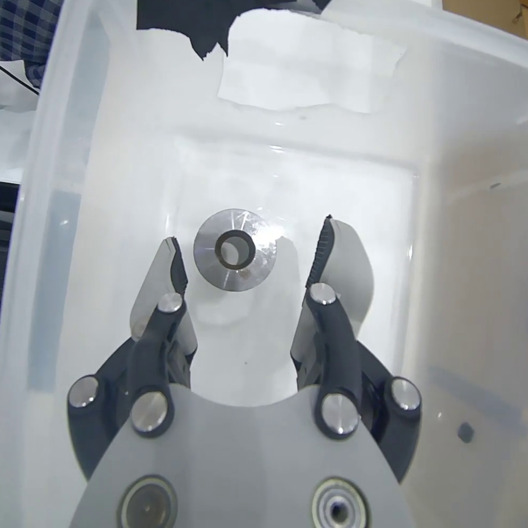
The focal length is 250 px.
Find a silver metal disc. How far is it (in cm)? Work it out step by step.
Pixel: (236, 258)
Opposite edges: (193, 246), (276, 253)
Apparent span = sqrt((276 - 193)^2 + (253 - 246)^2) = 83 px
Actual span ≈ 3.8 cm
Distance from the camera = focal length * actual span / apparent span = 250 * 3.8 / 83 = 11.4 cm
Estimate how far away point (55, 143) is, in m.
0.069
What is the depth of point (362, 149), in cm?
16.4
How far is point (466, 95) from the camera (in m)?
0.102
